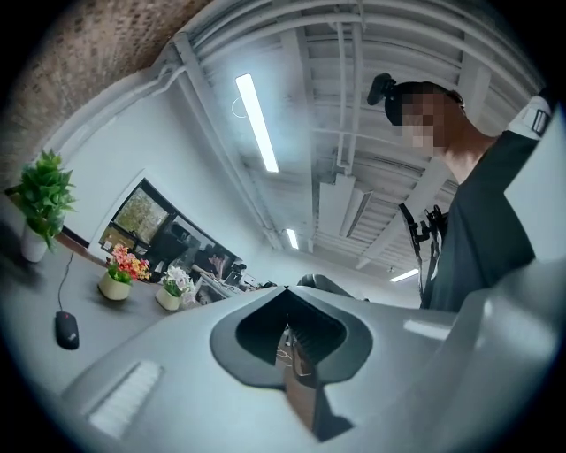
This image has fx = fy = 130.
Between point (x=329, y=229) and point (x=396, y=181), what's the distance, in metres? 1.77 m
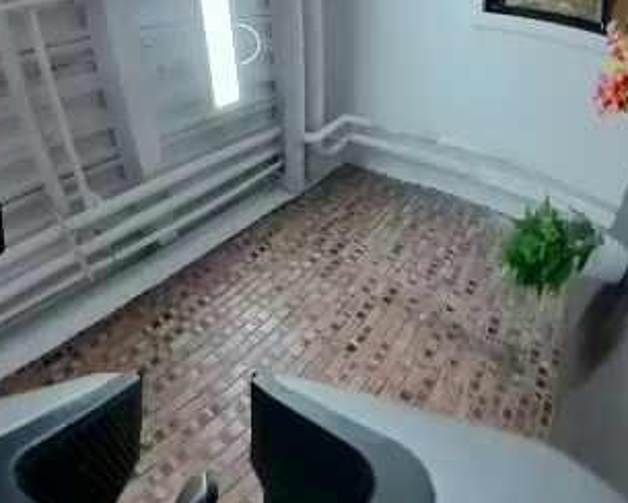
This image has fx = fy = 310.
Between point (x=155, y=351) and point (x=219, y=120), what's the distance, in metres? 1.85 m
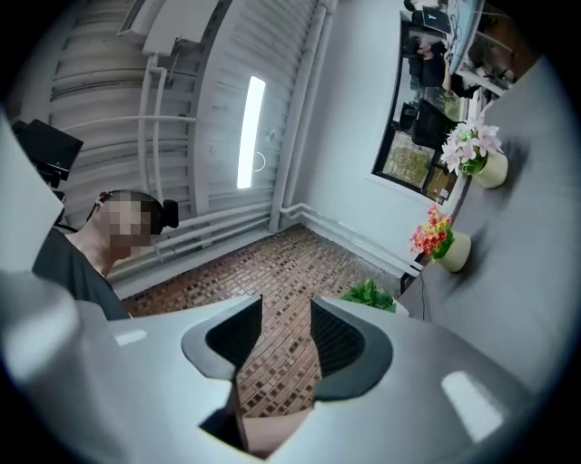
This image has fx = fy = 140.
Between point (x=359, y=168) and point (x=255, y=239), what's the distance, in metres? 2.06 m
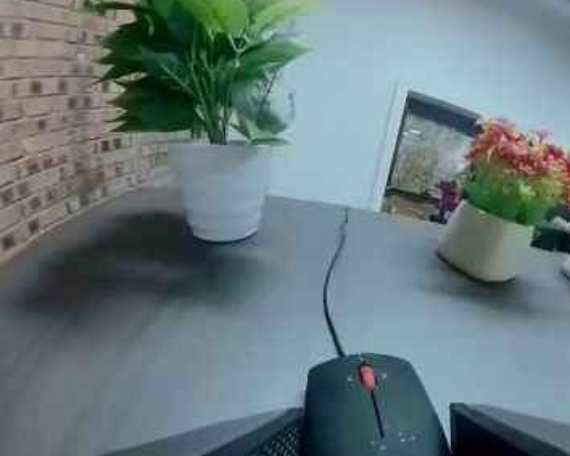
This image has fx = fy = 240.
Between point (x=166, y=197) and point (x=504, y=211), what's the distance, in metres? 0.51 m
